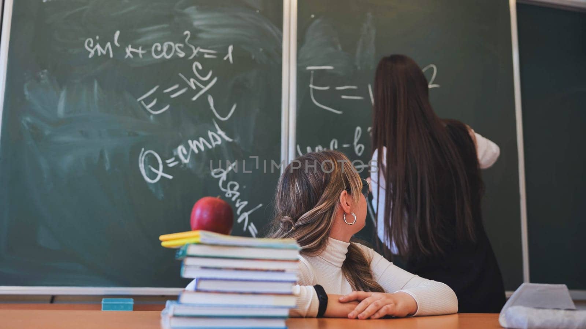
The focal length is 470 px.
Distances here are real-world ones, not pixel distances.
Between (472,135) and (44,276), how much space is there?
1808mm

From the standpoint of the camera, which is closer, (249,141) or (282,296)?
(282,296)

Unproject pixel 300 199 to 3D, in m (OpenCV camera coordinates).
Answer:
(0.02, 0.10, 1.30)

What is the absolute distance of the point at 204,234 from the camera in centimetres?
65

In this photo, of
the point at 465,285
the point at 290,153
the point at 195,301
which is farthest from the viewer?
the point at 290,153

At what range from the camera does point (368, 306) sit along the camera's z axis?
40.1 inches

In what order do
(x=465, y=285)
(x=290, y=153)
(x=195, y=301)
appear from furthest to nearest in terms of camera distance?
1. (x=290, y=153)
2. (x=465, y=285)
3. (x=195, y=301)

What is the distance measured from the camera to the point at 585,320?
32.6 inches

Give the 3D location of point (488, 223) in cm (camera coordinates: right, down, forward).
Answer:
(89, 27, 215)

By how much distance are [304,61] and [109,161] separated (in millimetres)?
917

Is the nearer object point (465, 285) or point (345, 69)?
point (465, 285)

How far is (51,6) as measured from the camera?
195 centimetres

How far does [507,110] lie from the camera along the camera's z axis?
2248mm

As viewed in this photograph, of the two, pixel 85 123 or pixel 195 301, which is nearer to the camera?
pixel 195 301

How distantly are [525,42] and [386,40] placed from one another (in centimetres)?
73

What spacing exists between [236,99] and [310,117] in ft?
1.07

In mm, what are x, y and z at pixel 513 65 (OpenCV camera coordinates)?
(1067, -479, 2291)

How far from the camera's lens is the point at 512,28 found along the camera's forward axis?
2314 millimetres

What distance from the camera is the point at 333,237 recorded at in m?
1.28

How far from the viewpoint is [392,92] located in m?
2.03

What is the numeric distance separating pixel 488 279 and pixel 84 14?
75.2 inches

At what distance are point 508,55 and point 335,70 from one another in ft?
2.89

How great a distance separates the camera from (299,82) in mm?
2070
